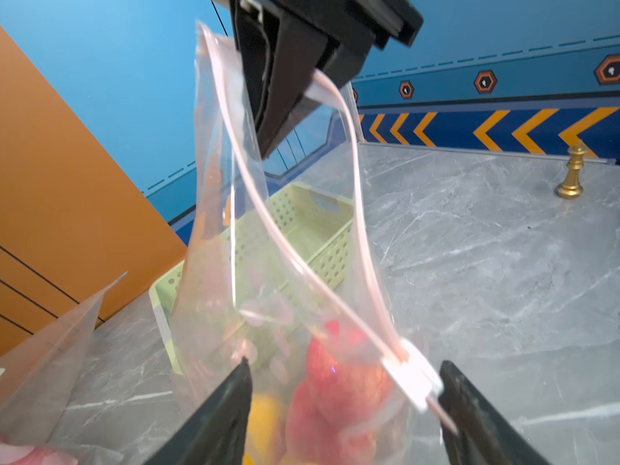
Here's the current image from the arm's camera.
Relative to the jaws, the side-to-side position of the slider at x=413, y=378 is 2.1 cm to the right.
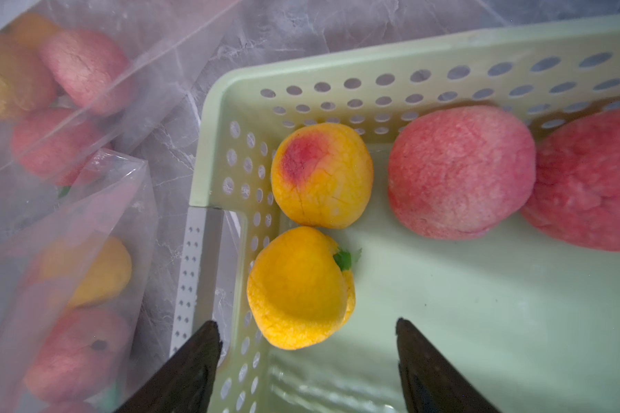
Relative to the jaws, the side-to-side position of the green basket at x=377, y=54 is 2.9 cm to the right.
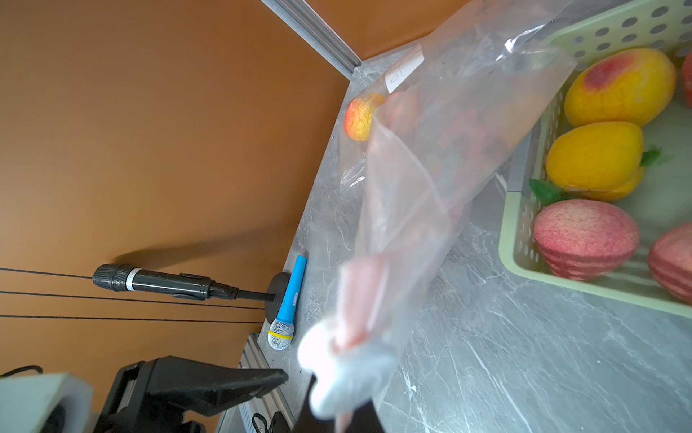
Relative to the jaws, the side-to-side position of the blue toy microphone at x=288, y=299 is 10.9 cm to the left.
